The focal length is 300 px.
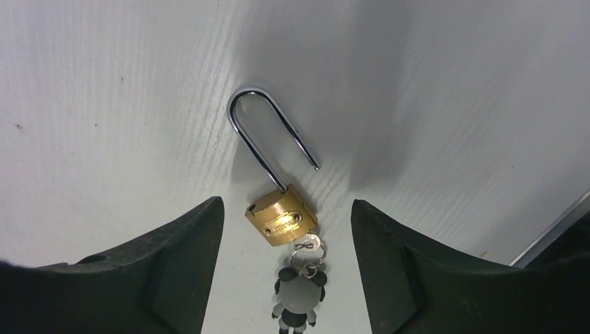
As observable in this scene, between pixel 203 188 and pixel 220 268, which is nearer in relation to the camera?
pixel 203 188

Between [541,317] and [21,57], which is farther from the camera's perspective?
[21,57]

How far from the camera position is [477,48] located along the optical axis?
0.124m

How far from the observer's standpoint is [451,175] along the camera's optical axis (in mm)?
152

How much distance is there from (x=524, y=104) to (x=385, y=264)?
10.2 centimetres

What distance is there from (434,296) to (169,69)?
0.135 m

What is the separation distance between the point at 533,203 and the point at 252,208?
0.148 meters

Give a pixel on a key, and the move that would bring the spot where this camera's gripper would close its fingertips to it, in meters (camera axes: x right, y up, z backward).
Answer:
(307, 245), offset (0.012, -0.029, -0.030)

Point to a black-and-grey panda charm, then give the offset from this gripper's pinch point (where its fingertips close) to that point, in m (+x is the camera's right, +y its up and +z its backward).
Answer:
[298, 299], offset (0.006, -0.063, -0.035)

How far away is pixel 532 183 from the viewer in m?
0.151

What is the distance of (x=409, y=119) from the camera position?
14.0 cm

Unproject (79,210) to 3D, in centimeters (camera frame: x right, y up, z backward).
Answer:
(-13.0, -2.7, -18.2)

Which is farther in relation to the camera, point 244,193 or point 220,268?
point 220,268

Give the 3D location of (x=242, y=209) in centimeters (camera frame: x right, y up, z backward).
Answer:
(-2.9, -2.4, -17.2)

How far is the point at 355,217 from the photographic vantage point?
0.139 metres

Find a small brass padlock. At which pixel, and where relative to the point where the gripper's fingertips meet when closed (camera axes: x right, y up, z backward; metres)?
[281,218], offset (-0.003, -0.008, -0.006)

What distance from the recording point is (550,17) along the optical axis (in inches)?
4.61

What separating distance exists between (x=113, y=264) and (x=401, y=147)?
0.416 feet

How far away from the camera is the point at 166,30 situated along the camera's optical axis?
0.130 meters

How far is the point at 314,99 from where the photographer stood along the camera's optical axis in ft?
0.457
